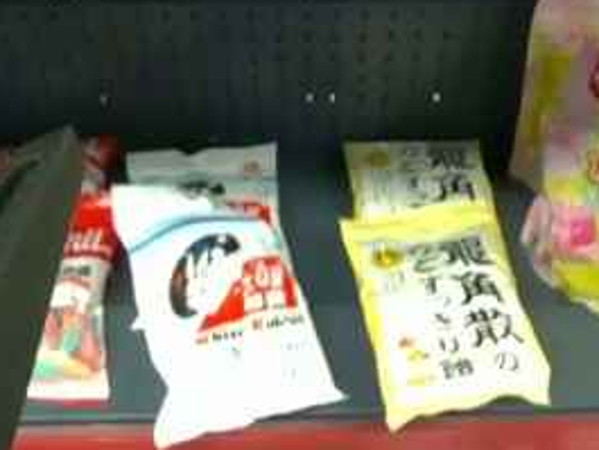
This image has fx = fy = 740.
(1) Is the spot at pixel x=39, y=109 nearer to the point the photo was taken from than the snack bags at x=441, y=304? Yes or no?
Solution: No
